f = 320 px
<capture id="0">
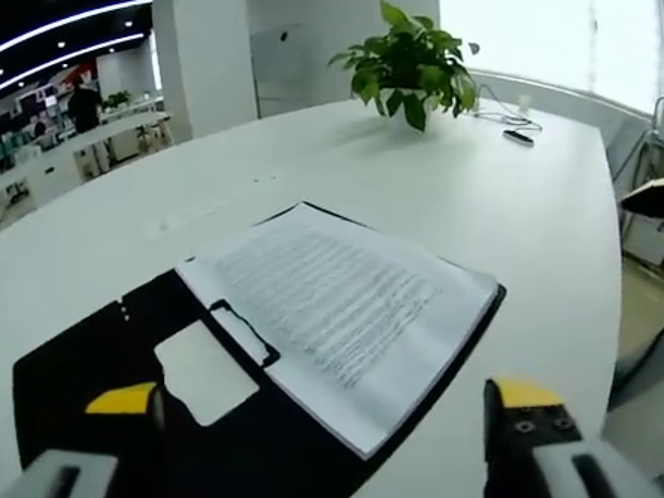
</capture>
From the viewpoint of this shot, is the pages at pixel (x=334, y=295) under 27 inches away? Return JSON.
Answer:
{"result": true}
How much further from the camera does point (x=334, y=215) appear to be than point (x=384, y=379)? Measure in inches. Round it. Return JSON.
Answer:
{"result_in": 9}
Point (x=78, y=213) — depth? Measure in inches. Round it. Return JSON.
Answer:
{"result_in": 22}
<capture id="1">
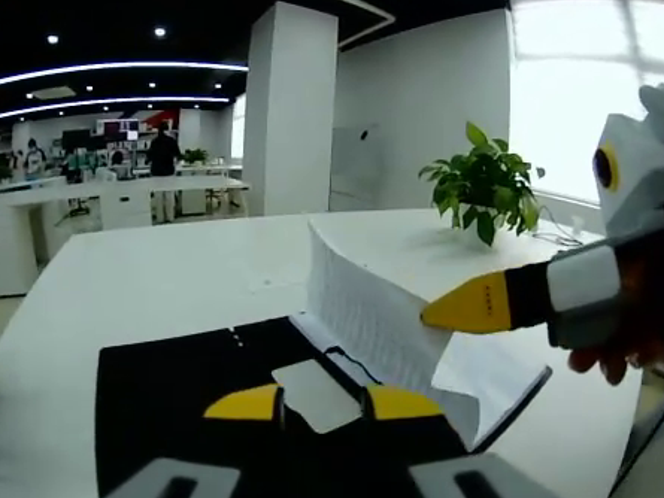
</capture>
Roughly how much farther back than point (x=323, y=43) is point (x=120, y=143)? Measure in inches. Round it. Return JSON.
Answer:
{"result_in": 44}
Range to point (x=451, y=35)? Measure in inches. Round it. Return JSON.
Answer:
{"result_in": 96}
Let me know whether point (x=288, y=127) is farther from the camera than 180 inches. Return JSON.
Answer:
{"result": false}
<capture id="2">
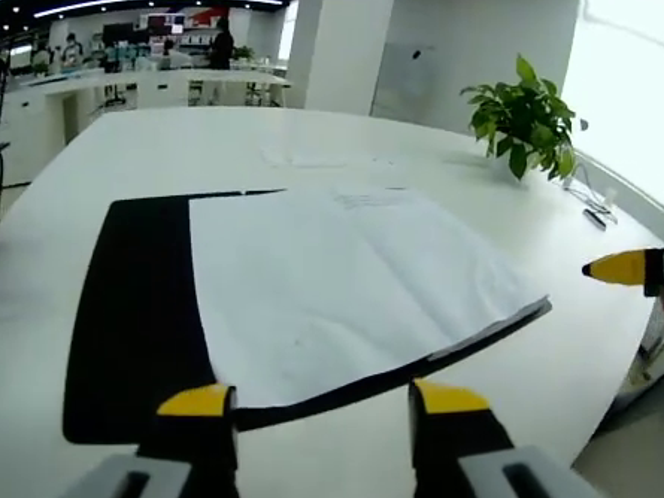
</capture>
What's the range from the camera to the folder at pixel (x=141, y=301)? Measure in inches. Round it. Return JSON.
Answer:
{"result_in": 9}
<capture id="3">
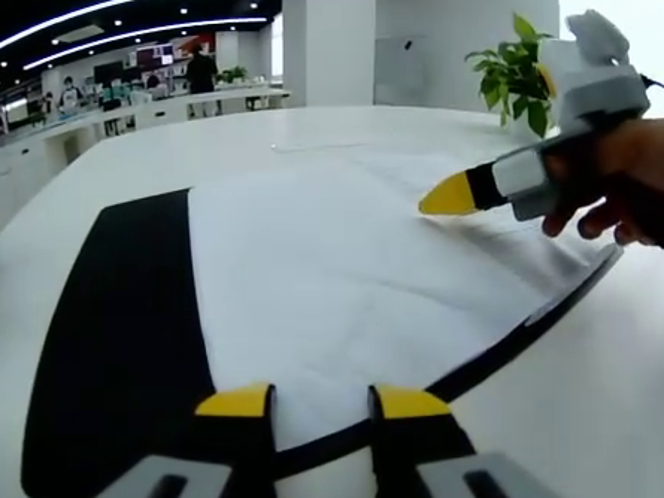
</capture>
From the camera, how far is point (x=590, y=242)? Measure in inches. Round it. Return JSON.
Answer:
{"result_in": 8}
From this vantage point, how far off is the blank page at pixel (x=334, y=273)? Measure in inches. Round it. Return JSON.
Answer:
{"result_in": 7}
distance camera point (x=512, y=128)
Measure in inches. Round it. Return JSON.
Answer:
{"result_in": 29}
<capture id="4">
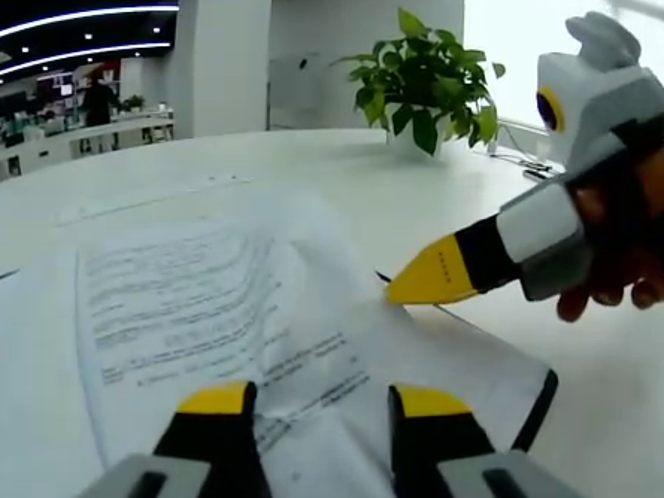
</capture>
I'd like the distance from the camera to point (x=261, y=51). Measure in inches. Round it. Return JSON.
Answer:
{"result_in": 96}
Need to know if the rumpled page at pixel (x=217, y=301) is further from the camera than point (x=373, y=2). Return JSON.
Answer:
{"result": false}
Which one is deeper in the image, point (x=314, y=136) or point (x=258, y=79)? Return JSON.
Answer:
{"result": "point (x=258, y=79)"}
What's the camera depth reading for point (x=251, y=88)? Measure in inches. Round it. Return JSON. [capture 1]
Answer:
{"result_in": 113}
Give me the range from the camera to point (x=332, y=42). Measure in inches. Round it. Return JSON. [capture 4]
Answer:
{"result_in": 105}
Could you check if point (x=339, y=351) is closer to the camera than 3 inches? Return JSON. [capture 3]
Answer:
{"result": false}
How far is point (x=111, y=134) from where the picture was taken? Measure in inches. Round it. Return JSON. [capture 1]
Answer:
{"result_in": 145}
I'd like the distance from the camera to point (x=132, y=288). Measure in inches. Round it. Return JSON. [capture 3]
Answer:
{"result_in": 7}
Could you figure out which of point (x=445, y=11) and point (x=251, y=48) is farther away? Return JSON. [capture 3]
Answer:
{"result": "point (x=251, y=48)"}
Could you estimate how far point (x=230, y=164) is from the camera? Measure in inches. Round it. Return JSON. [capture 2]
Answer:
{"result_in": 20}
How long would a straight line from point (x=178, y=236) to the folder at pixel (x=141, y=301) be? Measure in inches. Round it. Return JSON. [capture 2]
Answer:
{"result_in": 4}
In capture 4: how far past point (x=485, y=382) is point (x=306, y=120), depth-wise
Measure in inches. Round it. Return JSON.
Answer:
{"result_in": 116}
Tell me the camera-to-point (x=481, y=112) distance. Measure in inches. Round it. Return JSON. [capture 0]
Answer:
{"result_in": 45}
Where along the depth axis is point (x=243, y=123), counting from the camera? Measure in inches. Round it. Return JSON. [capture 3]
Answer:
{"result_in": 29}
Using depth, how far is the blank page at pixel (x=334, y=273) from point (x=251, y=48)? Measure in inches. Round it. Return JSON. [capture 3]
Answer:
{"result_in": 282}
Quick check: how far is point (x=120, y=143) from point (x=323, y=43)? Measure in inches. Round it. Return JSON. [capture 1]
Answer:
{"result_in": 133}
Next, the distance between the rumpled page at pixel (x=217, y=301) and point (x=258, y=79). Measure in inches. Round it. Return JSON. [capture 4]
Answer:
{"result_in": 116}
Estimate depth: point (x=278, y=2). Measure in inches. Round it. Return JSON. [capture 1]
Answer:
{"result_in": 91}
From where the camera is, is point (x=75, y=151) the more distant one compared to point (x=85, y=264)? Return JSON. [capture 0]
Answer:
{"result": true}
